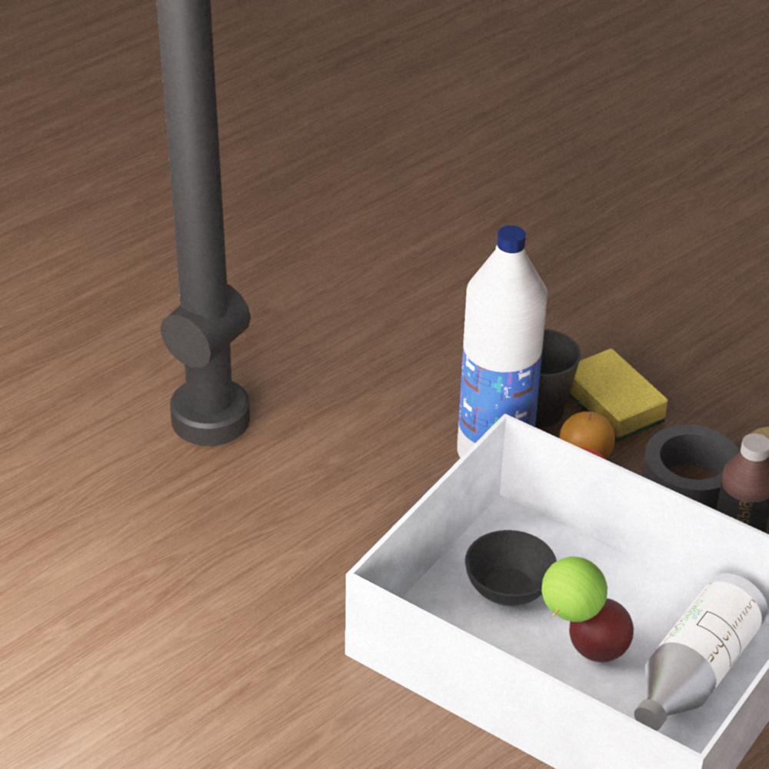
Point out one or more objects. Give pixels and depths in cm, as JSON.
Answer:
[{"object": "sponge", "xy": [617, 394], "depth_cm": 226.7}]

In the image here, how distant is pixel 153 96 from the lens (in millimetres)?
2811

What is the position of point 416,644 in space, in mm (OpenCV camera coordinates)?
(32, 260, 1915)

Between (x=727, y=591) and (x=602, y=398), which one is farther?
(x=602, y=398)

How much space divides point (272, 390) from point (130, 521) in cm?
27.3

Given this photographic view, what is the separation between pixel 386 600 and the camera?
1904 millimetres

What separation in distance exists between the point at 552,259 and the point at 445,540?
56.8cm

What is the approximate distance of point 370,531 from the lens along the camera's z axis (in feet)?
7.005

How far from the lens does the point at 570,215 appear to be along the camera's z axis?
8.544 ft

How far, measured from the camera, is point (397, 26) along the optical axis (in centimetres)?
298.0

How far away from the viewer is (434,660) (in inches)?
75.28

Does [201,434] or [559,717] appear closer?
[559,717]

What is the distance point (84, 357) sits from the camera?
235.4 cm

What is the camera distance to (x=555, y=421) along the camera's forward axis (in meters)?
2.276

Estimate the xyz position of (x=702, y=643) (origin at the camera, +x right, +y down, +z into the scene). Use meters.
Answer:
(0.319, 0.260, 1.923)

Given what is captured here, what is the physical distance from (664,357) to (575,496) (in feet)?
1.120

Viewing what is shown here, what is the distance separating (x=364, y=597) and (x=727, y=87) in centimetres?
126.6

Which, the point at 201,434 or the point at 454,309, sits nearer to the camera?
the point at 201,434
